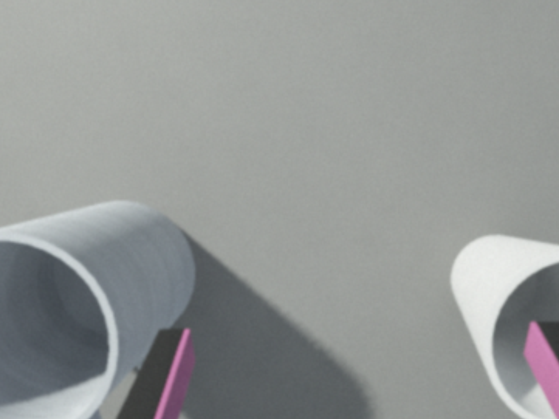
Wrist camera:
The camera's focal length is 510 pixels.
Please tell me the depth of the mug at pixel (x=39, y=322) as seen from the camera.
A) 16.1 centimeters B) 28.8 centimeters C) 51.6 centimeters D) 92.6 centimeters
B

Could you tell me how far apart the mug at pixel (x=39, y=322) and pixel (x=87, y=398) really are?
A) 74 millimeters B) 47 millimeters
A

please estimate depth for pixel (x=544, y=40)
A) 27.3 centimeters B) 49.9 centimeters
A

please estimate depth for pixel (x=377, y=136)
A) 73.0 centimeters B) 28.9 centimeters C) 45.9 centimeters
B

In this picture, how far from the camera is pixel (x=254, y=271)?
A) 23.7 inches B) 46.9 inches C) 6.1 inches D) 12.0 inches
D

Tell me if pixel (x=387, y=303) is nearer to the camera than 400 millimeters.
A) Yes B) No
A

